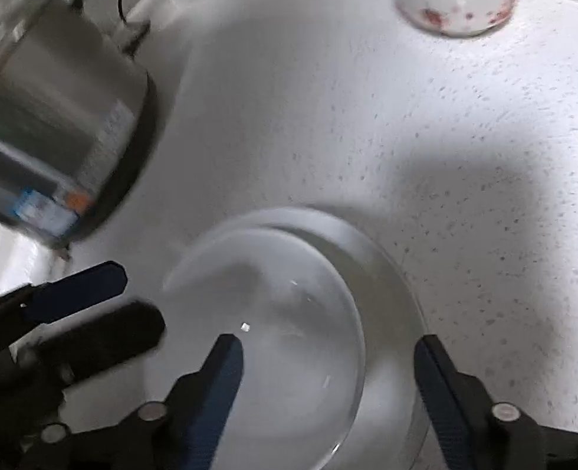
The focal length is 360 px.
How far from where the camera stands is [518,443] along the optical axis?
5.6 centimetres

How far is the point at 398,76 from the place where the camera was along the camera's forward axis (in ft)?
0.84

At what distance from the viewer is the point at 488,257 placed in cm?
18.2

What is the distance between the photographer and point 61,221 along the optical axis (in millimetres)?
325

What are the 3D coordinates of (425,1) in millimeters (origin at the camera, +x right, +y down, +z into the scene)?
(94, -172, 210)

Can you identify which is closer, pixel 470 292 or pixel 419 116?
pixel 470 292

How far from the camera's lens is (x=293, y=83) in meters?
0.31

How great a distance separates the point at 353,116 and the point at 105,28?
17.89 inches

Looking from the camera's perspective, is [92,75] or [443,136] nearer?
[443,136]

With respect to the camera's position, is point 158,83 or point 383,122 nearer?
point 383,122

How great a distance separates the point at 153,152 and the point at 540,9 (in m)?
0.42

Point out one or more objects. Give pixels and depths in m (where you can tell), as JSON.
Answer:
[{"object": "steel pot", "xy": [37, 136], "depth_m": 0.274}, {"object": "white bowl", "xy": [385, 342]}]

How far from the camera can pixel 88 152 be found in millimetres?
318

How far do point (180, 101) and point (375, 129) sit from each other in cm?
25.6

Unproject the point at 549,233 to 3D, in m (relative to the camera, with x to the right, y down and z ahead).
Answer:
(0.147, -0.002, 0.167)

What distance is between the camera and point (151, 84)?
1.284 ft

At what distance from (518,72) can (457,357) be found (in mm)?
207

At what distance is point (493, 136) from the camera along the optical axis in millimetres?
203
